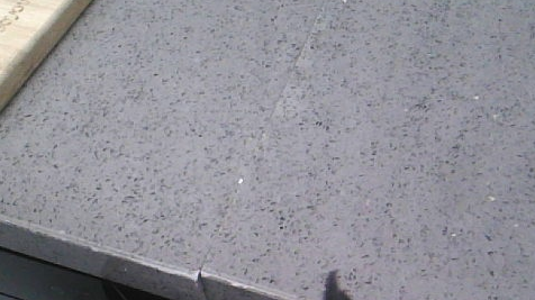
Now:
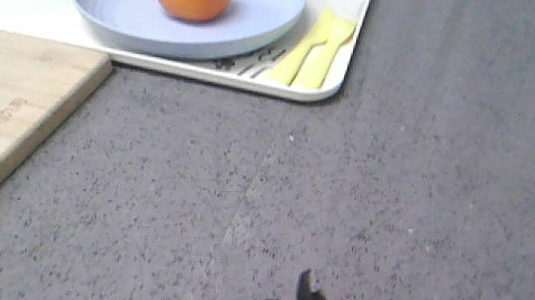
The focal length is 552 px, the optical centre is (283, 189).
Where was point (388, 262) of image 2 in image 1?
[450, 132]
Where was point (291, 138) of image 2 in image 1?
[344, 0]
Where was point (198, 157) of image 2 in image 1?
[244, 25]
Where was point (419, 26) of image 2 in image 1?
out of view
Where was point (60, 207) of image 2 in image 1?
[106, 82]
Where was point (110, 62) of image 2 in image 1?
out of view
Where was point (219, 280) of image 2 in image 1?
[272, 154]
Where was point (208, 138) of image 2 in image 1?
[253, 3]
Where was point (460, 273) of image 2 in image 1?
[529, 141]
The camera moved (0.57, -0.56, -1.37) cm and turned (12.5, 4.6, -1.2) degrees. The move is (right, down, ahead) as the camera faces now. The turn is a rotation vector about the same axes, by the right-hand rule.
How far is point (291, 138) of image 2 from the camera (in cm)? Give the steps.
Same point in image 1: (344, 0)
Lens distortion: small
With the camera's turn undone = (344, 0) rotated by (-12.5, -4.6, 1.2) degrees = (300, 129)
Disparity in x = 300 - 291 = 9 px, too small to triangulate
Depth by eye ~ 42.5 cm
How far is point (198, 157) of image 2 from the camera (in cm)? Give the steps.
Same point in image 1: (244, 25)
Lens distortion: small
With the camera's turn undone = (244, 25) rotated by (-12.5, -4.6, 1.2) degrees = (203, 148)
Disparity in y = 148 - 157 = -9 px, too small to triangulate
Depth by eye ~ 40.0 cm
